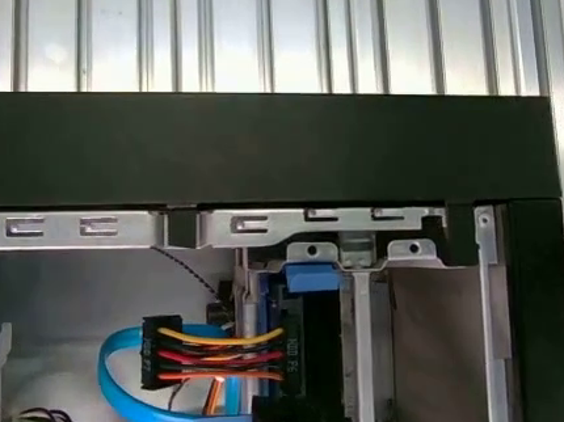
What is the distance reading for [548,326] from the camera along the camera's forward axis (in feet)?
0.55

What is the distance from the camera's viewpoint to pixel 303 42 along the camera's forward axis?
35.1cm

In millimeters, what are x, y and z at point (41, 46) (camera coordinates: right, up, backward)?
(-156, 107, -326)

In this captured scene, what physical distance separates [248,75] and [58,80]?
12.3 cm

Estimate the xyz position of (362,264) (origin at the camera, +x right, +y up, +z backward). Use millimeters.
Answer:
(28, -18, -181)

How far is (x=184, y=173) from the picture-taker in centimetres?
15.8

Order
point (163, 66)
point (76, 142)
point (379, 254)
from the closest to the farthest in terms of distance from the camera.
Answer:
1. point (76, 142)
2. point (379, 254)
3. point (163, 66)

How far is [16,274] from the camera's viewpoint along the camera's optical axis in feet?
1.01

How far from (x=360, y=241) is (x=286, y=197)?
0.116ft

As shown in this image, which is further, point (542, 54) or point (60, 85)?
point (542, 54)

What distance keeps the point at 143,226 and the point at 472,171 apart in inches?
4.21

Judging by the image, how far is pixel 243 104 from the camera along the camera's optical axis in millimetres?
162

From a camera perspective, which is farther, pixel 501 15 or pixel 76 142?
pixel 501 15

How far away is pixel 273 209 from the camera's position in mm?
166

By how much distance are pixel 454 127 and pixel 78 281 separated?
24.1 cm

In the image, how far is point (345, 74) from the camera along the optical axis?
353mm

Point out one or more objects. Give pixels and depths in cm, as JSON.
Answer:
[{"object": "disk", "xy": [323, 354], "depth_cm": 17.8}, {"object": "power connector", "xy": [161, 353], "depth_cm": 17.2}]

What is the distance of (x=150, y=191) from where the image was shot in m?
0.16
